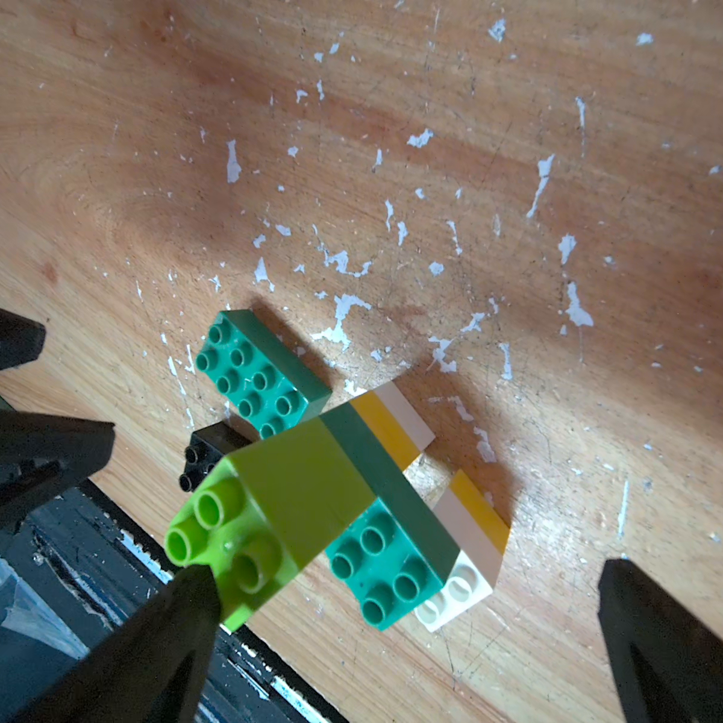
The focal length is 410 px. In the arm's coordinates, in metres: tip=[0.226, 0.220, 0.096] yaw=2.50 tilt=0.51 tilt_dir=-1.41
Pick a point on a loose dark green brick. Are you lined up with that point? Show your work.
Loose dark green brick: pixel (258, 374)
Going straight down, the gripper lands at: (485, 457)
Error right in the image: about -0.101 m
Error up in the image: about 0.030 m
Image right, in the arm's axes = (cos(yaw), sin(yaw)) = (cos(2.50), sin(2.50)) = (-0.801, 0.598)
Image up, in the arm's axes = (-sin(yaw), cos(yaw)) = (-0.598, -0.801)
Move = error right * image right + error up * image up = -0.101 * (-0.801, 0.598) + 0.030 * (-0.598, -0.801) = (0.063, -0.084) m
Target = tip + move = (0.226, 0.220) + (0.063, -0.084) = (0.289, 0.136) m
Distance to move = sqrt(0.063^2 + (-0.084)^2) = 0.105 m
Lined up (within 0.02 m)? 0.105 >= 0.02, so no
